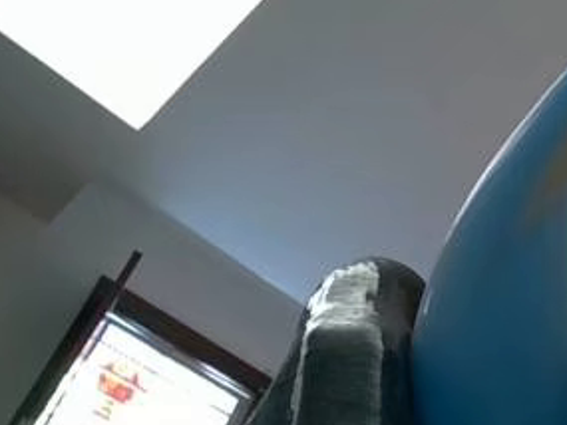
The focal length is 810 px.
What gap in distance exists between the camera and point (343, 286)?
0.080 metres

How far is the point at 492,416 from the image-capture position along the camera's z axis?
6.4 centimetres

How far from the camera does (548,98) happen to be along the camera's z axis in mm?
68

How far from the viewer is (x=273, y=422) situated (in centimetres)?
6.1

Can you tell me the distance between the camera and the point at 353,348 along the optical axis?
0.067m

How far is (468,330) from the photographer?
0.216 feet

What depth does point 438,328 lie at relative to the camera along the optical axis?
0.067 metres

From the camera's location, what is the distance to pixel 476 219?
68mm

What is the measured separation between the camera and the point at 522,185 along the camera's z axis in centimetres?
6.6
